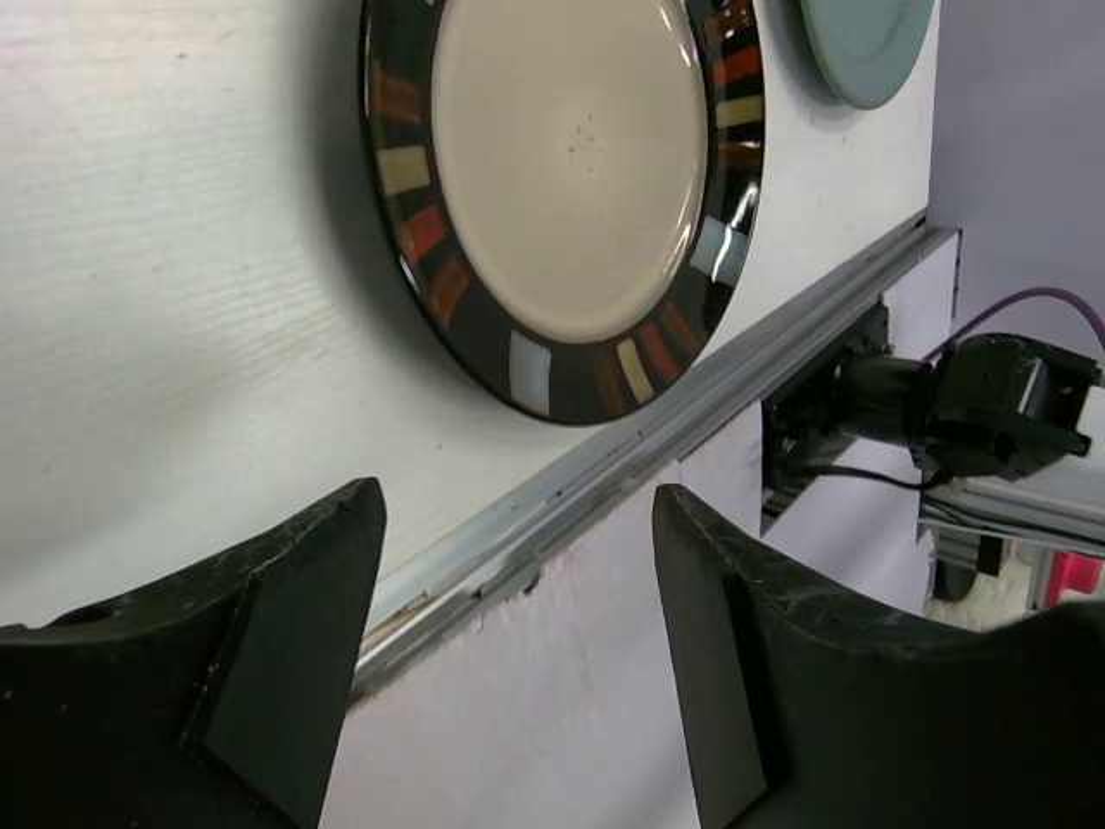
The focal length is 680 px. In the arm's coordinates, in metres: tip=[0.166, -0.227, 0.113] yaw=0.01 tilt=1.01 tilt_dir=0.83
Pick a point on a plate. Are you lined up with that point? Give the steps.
Plate: at (572, 175)
Spot straight below the gripper: (300, 428)
Offset right in the image ≈ 0.121 m
Offset up in the image ≈ 0.086 m
Image right, in the arm's axes = (cos(yaw), sin(yaw)) = (cos(0.01), sin(0.01)) = (1.000, 0.010)
Image up, in the arm's axes = (-sin(yaw), cos(yaw)) = (-0.010, 1.000)
Move = offset right × image right + offset up × image up = 0.121 × (1.000, 0.010) + 0.086 × (-0.010, 1.000) = (0.120, 0.087) m
New position = tip + move = (0.166, -0.227) + (0.120, 0.087) = (0.286, -0.140) m
Distance to move = √(0.120² + 0.087²) = 0.148 m
Lined up (within 0.02 m)? 0.148 ≥ 0.02, so no
